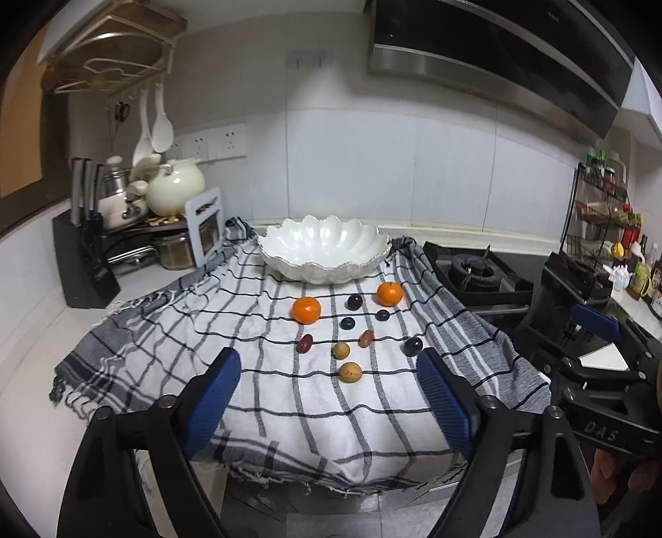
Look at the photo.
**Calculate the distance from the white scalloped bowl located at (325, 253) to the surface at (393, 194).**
Roughly 248 mm

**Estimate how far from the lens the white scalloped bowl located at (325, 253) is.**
Roughly 608 mm

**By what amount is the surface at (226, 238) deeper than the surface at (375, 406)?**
Roughly 348 mm

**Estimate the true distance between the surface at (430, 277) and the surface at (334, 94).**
Roughly 486 mm

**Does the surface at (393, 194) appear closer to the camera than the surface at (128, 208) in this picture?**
No

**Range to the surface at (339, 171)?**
Roughly 610 mm

